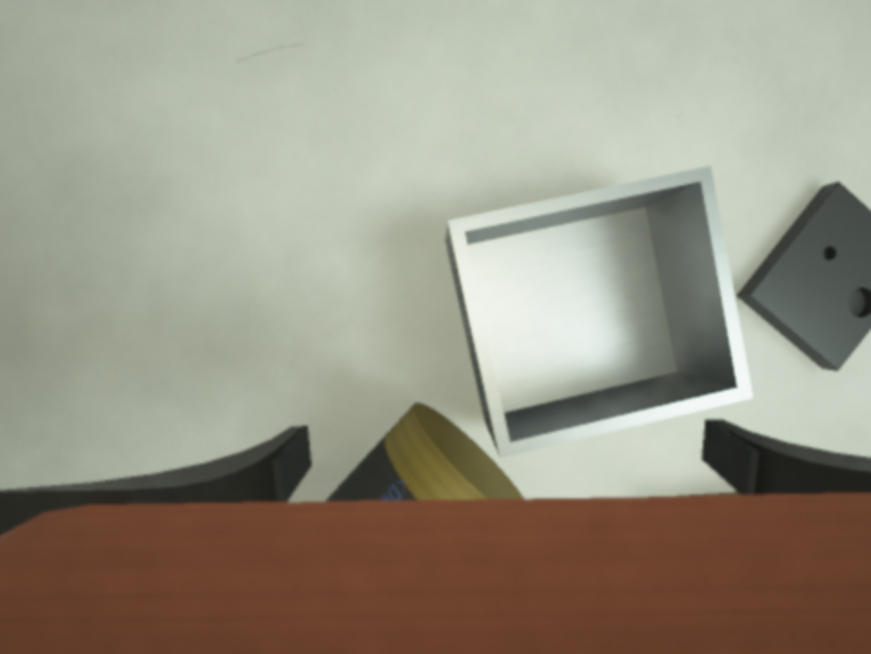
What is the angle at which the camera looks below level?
87°.
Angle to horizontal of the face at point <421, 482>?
31°.
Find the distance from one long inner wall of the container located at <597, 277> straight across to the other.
74mm.
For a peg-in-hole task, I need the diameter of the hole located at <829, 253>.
6mm.
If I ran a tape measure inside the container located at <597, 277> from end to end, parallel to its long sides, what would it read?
83mm.
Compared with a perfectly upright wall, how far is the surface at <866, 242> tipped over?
90°.
